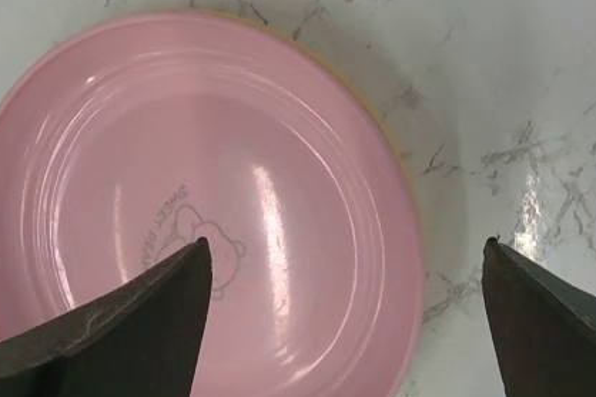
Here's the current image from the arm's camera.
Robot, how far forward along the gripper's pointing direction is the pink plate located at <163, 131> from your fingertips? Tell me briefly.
The pink plate located at <163, 131> is 9.4 centimetres ahead.
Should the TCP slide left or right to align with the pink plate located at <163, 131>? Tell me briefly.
The pink plate located at <163, 131>? left.
